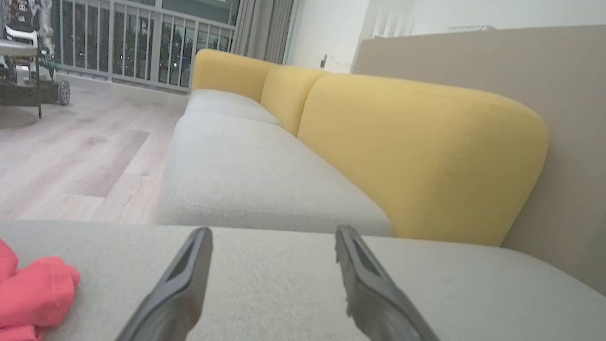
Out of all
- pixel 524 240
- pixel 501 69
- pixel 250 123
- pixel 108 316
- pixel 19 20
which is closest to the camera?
pixel 108 316

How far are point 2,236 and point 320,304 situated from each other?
15.19 inches

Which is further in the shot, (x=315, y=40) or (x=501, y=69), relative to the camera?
(x=315, y=40)

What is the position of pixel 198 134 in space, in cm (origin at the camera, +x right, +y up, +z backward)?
(-34.3, 11.9, -100.6)

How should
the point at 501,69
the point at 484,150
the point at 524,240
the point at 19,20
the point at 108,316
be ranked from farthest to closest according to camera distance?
the point at 19,20
the point at 501,69
the point at 524,240
the point at 484,150
the point at 108,316

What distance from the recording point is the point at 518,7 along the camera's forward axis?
3.615ft

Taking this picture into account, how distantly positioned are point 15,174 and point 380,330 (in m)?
1.54

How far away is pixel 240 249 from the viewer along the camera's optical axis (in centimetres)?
41.0

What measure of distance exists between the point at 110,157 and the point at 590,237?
5.836ft

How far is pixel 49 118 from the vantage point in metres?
1.82

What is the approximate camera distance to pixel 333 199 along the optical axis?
75.2cm

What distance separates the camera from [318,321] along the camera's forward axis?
320mm

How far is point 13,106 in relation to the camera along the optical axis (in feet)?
6.15

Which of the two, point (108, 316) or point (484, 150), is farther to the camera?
point (484, 150)

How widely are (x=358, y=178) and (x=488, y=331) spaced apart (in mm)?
652

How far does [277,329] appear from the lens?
0.29 metres

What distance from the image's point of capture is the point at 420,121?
0.81m

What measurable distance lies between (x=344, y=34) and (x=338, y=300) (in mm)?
1880

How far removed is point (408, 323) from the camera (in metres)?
0.07

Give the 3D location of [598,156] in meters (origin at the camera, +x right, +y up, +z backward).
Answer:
(0.623, 0.030, -0.700)

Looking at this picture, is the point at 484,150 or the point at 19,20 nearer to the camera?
the point at 484,150

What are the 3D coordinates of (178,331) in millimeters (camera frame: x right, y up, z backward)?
(-28, -36, -65)

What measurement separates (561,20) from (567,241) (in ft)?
2.15
